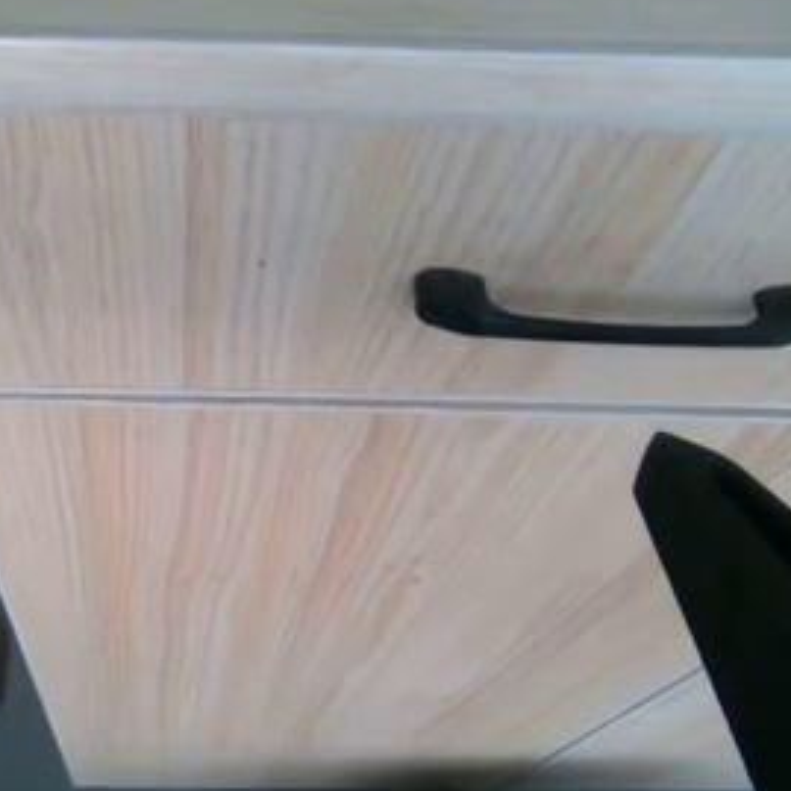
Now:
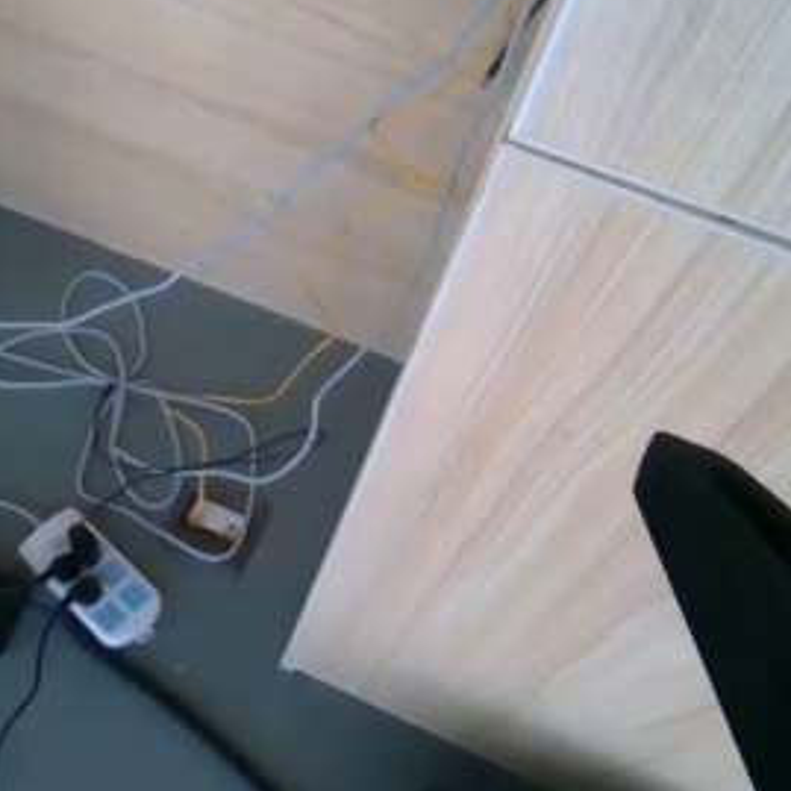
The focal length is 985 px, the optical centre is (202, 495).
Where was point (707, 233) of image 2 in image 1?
[189, 412]
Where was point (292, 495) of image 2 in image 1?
hidden
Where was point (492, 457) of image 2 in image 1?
[133, 611]
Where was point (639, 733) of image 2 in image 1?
[417, 737]
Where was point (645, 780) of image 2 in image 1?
[446, 760]
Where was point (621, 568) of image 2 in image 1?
[314, 647]
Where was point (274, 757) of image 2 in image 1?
out of view
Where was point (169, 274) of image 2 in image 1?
out of view
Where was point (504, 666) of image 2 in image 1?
[268, 732]
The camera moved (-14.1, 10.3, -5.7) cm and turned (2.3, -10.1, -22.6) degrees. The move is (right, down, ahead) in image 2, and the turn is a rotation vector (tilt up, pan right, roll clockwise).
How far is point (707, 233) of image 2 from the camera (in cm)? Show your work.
In image 1: (189, 412)
Lens distortion: small
With the camera's turn undone = (189, 412) rotated by (-2.3, 10.1, 22.6) degrees = (385, 485)
Shift in x = 385 - 707 = -322 px
Pixels from centre = 385 - 202 = 183 px
Depth = (focal length * move right - pixels from centre * move ahead) / shift = (985 * (-14.1) - 183 * (-5.7)) / (-322) = (-13888.5 - (-1043.1)) / (-322) = -12845.4 / (-322) = 39.9 cm
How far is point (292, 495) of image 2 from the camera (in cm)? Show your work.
In image 1: hidden, so can't triangulate
Estimated depth ~ 109.1 cm
